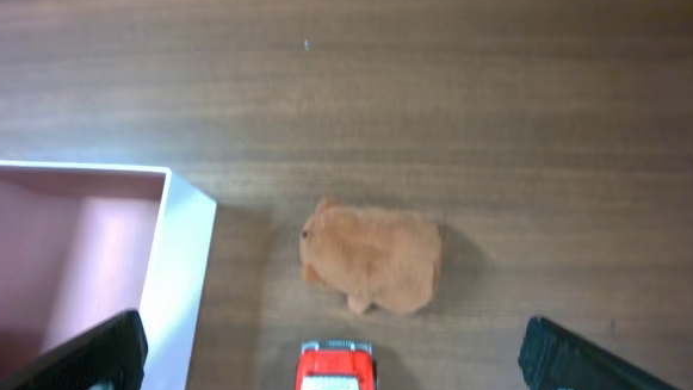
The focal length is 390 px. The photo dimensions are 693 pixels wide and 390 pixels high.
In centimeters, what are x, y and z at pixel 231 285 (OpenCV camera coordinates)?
(-10.3, 8.2, 34.8)

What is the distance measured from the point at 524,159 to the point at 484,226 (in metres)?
0.076

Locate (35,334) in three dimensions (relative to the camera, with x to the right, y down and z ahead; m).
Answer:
(-0.284, 0.128, 0.347)

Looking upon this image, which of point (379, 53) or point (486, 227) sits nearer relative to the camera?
point (486, 227)

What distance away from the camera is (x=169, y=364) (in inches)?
11.65

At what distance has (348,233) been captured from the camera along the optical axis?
26.9cm

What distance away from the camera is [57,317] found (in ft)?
1.149

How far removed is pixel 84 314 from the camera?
0.349m

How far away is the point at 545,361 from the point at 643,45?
0.439 metres

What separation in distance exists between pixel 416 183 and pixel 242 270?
179 millimetres

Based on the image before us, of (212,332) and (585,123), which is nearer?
(212,332)

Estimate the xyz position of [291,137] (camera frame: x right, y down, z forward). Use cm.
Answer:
(-5.5, -5.8, 38.8)

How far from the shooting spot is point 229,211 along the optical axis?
370 millimetres

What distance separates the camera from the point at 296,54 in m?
0.418

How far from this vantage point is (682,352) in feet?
1.006

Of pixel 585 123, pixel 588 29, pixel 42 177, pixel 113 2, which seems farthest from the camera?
pixel 113 2

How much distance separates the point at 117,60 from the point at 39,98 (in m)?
0.097

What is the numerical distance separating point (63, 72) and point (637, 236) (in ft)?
2.017

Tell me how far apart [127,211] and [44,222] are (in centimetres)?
8.7

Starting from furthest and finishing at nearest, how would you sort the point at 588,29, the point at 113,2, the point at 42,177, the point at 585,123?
the point at 113,2 → the point at 588,29 → the point at 585,123 → the point at 42,177

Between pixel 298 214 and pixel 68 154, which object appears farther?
pixel 68 154

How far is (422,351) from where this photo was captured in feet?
1.051

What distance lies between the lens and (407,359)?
12.58 inches
